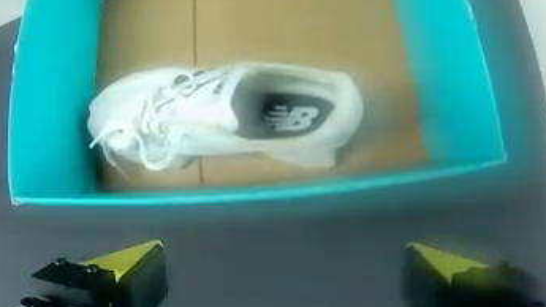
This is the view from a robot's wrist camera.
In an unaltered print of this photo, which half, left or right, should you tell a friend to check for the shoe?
Left.
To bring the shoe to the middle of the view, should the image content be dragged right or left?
Right.
